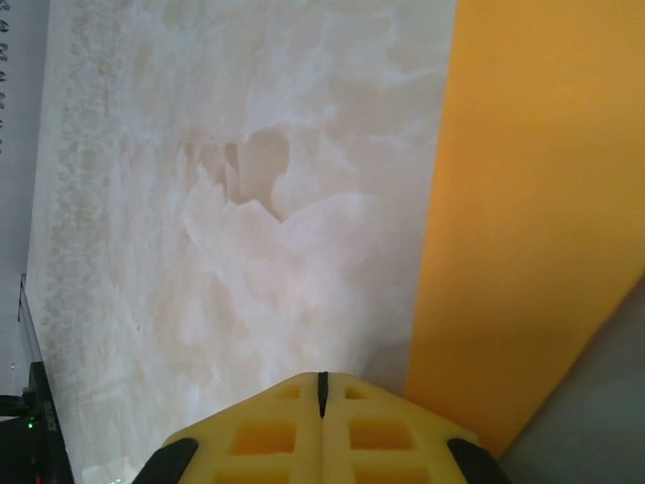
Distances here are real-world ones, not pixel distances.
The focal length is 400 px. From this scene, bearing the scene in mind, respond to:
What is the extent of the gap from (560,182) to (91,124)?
332 millimetres

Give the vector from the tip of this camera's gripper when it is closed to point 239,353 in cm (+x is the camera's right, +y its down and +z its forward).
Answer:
(-2.9, 0.2, 4.3)

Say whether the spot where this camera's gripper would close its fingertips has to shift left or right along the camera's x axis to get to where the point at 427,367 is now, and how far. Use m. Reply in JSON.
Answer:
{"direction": "right", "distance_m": 0.021}

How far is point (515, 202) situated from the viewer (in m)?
0.069

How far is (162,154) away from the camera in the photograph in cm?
19.2

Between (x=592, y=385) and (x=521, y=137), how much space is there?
0.138 feet

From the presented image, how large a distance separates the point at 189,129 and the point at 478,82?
130mm

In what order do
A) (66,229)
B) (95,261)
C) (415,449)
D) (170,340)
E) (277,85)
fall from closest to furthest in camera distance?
(415,449), (277,85), (170,340), (95,261), (66,229)

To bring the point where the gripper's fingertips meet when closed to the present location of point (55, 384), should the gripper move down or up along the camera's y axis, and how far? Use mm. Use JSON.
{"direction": "down", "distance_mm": 97}

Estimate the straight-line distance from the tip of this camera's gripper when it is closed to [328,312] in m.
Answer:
0.021

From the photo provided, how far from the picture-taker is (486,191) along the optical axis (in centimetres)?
7.3

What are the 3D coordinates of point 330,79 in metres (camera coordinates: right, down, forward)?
(0.002, -0.045, 0.107)

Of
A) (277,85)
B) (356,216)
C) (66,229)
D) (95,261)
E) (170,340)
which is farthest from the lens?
(66,229)

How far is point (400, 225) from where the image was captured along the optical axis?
0.089 meters

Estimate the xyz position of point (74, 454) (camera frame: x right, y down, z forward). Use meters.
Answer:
(-0.200, 0.167, 0.315)

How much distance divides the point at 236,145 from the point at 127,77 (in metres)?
0.147

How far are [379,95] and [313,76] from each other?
27 millimetres

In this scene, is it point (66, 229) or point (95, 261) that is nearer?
point (95, 261)

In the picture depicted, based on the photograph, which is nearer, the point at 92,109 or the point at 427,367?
the point at 427,367

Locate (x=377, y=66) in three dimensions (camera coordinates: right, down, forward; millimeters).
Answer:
(13, -43, 95)

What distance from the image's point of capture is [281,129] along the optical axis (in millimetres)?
122

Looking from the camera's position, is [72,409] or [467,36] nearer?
[467,36]

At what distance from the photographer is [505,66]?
0.236 ft

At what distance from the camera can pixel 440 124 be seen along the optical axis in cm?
8.2

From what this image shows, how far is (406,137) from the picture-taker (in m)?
0.088

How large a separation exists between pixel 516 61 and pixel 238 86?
3.92 inches

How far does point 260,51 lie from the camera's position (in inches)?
5.19
